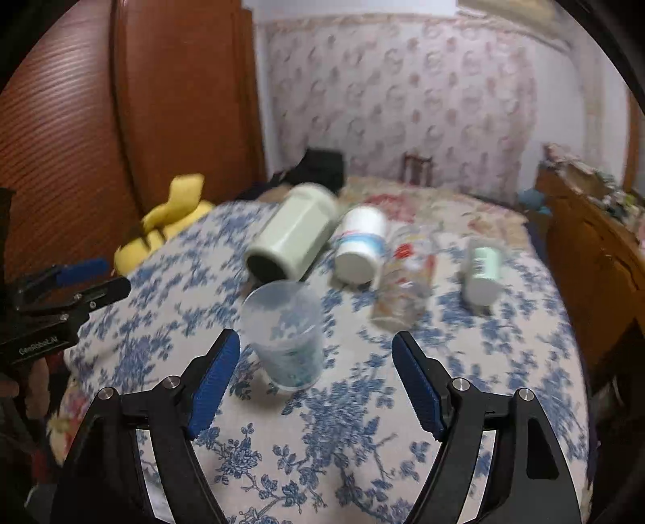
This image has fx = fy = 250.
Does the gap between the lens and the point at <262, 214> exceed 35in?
No
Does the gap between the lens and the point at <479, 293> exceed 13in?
No
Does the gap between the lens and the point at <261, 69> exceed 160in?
No
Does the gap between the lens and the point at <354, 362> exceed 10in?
No
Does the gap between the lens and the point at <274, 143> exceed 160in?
No
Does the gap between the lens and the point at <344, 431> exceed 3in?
Yes
